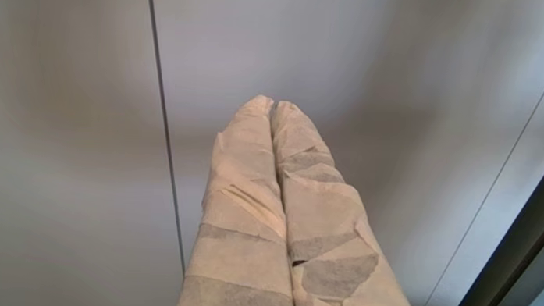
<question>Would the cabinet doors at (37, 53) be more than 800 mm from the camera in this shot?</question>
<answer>no</answer>
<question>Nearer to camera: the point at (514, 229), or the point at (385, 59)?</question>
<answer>the point at (385, 59)</answer>
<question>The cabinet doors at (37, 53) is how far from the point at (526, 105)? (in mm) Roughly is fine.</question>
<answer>approx. 583 mm</answer>
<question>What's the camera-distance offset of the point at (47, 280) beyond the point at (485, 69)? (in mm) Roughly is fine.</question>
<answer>approx. 246 mm</answer>
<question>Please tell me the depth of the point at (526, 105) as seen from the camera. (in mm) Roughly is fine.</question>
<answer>approx. 666 mm</answer>
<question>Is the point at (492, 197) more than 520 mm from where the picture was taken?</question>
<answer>yes</answer>
